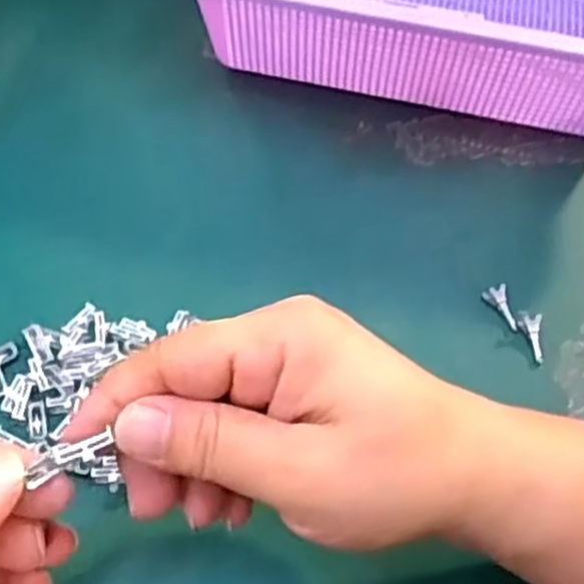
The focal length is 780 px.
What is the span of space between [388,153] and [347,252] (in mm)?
67

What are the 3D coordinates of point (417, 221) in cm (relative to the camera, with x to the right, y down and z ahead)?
(5.9, -3.3, 36.7)

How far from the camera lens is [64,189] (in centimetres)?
37.0

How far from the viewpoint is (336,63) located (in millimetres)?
402

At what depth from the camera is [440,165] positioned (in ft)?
1.281

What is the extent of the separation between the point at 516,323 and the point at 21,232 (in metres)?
0.222

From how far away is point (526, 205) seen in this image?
0.377 metres

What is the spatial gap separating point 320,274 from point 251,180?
2.50 inches

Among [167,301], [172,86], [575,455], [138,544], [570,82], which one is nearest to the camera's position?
[575,455]

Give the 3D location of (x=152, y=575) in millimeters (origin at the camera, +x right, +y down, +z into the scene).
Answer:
(-48, 98, 273)

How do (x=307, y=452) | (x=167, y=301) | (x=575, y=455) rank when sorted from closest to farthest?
(x=307, y=452) < (x=575, y=455) < (x=167, y=301)

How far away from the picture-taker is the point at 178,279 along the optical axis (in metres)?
0.341

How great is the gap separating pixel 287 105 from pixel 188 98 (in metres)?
0.052

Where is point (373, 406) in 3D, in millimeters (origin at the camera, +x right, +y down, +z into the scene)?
(21, 30, 204)

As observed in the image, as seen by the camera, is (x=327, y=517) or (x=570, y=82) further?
(x=570, y=82)

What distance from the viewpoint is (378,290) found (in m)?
0.347

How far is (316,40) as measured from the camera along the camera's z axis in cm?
39.0

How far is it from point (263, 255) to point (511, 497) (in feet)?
0.561

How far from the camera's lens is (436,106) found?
41.0cm

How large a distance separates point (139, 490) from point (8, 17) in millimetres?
312

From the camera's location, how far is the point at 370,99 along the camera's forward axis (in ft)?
1.368

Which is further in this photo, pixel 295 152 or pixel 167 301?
pixel 295 152

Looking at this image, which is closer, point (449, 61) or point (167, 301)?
point (167, 301)
